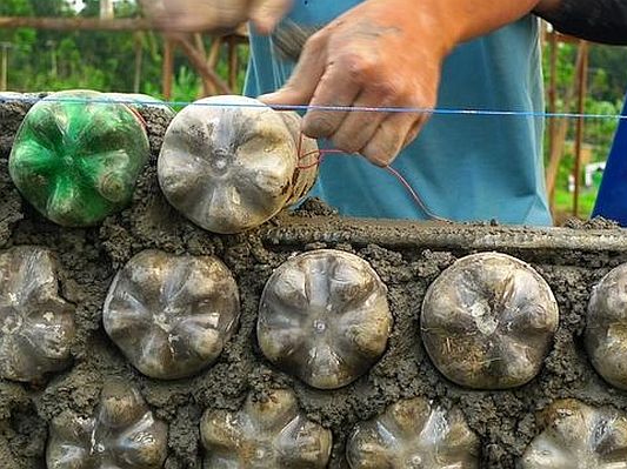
**Question:** The green plastic bottle is how far from the camera? A rough figure will do.
**Answer:** 115 centimeters

**Question:** What's the camera depth reading for pixel 213,312? A rough figure will do.
**Answer:** 116 centimeters

**Question:** Distance of pixel 200,12 from camera < 84 centimeters?
**Answer:** No

**Question:** Pixel 131,135 is how far from the camera? A rough figure will do.
**Answer:** 116 centimeters

**Question:** Please report the distance between the lens and pixel 302,360. A rough figure will do.
**Answer:** 114 centimeters

**Question:** Distance from the green plastic bottle at 79,156 to pixel 302,360? A rough figure will do.
**Answer:** 22 centimeters

**Question:** How far is pixel 131,135 from pixel 213,312? A rough figure will do.
**Answer:** 15 centimeters

